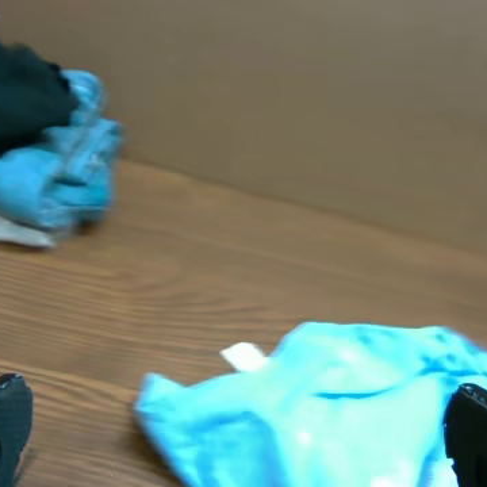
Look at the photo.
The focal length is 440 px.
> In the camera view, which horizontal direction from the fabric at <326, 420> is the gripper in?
left
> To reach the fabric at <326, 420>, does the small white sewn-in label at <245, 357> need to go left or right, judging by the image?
right
